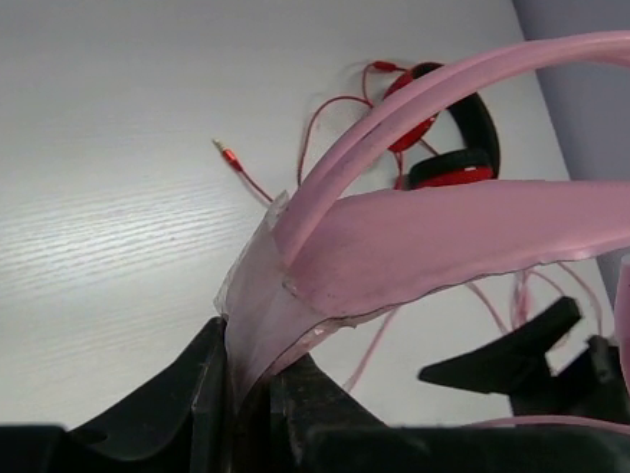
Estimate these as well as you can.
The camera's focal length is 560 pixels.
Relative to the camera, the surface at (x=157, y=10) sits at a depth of 52.3cm.
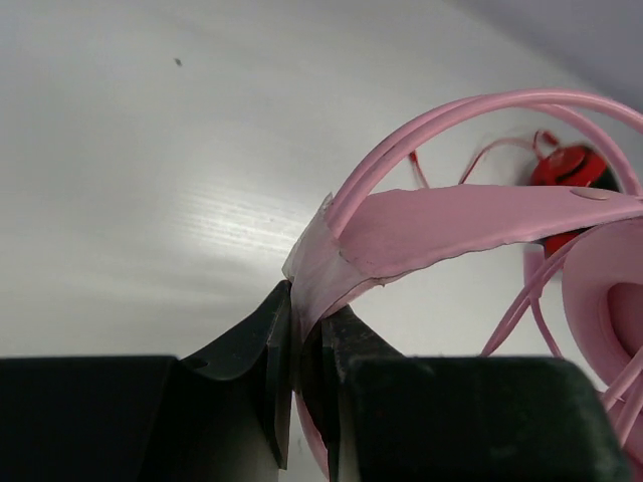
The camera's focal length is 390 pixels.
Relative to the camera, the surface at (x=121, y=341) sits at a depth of 27.3cm.
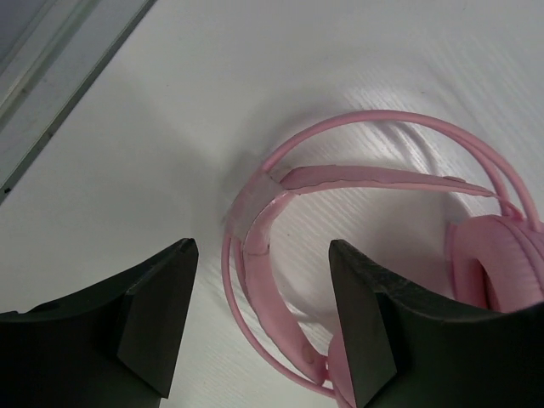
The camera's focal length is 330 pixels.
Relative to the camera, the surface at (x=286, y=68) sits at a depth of 20.4cm.
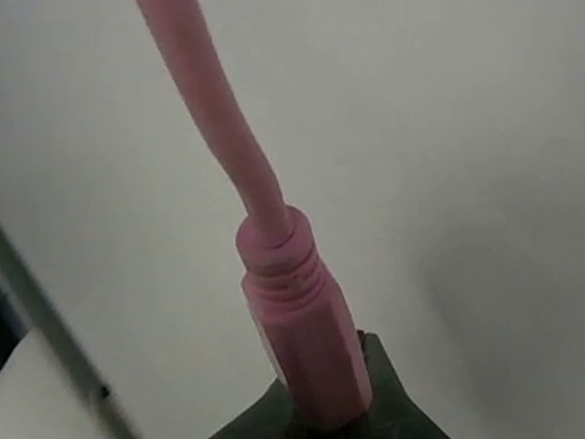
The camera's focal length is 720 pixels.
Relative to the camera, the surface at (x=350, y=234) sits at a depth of 19.1cm.
